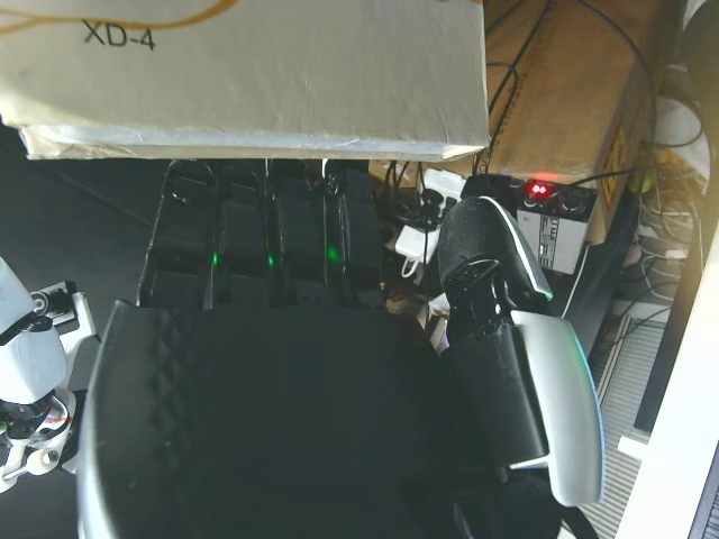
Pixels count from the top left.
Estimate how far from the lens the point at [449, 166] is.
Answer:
Maybe 58.1 centimetres.
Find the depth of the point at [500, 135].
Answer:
Estimated at 53.8 centimetres.
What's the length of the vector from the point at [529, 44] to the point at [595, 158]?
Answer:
Estimated: 21.5 centimetres.
